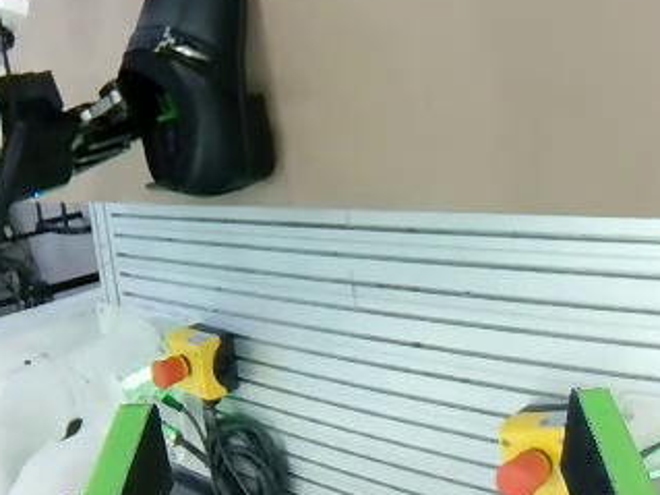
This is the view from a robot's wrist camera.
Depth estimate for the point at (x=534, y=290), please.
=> About 65.4 cm.
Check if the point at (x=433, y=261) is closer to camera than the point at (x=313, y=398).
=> Yep.
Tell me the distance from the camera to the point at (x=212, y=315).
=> About 98.3 cm.
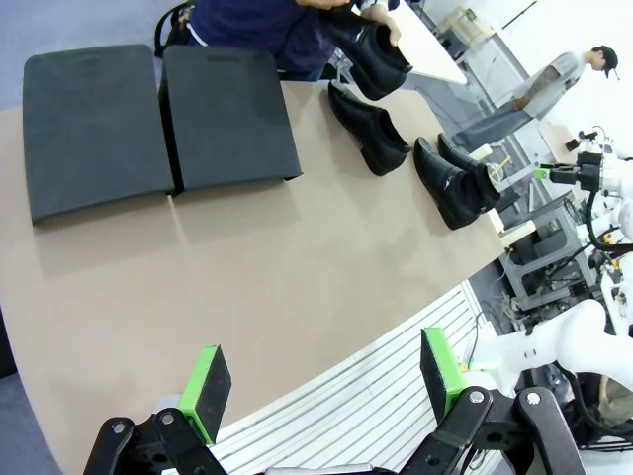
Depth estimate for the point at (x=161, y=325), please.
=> About 46.3 cm.
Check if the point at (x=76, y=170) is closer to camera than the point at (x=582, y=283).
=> Yep.
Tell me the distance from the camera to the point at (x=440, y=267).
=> About 82.0 cm.
